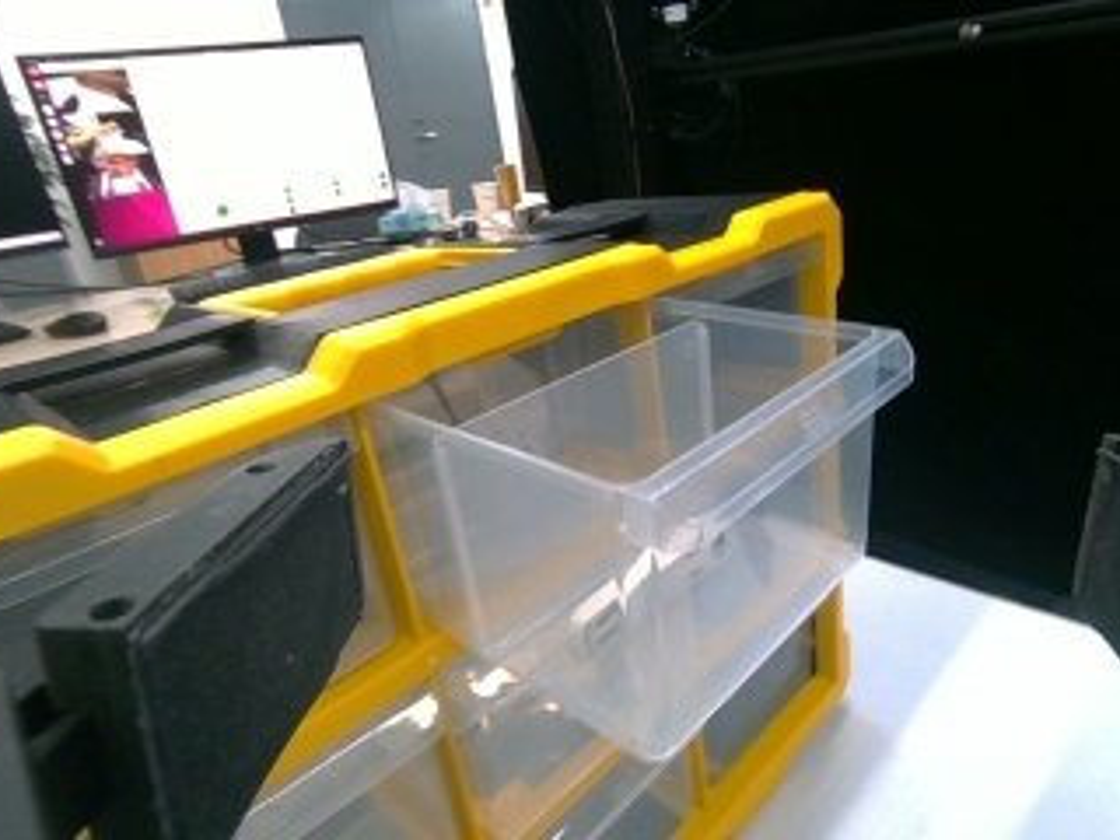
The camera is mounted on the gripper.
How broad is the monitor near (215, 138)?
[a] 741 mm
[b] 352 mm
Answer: [b] 352 mm
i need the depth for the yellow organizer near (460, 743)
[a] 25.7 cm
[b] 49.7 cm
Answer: [a] 25.7 cm
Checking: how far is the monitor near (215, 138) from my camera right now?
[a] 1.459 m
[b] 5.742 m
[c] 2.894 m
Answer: [a] 1.459 m
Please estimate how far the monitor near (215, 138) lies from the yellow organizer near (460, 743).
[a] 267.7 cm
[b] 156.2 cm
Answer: [b] 156.2 cm
